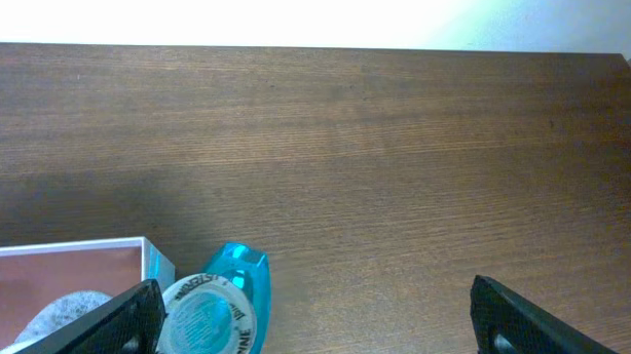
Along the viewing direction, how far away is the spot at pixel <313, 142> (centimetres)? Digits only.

34.2

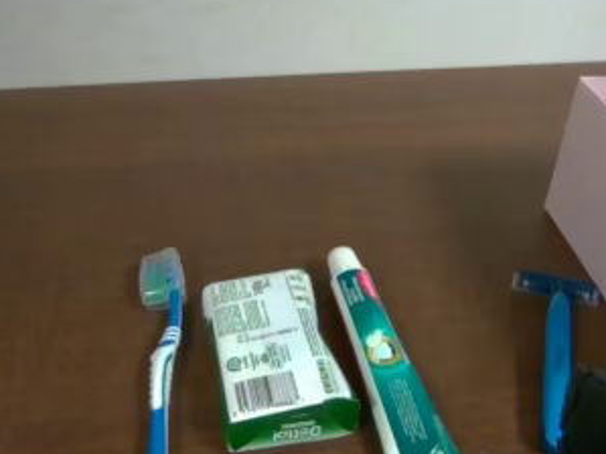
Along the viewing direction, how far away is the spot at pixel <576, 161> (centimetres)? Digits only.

40.4

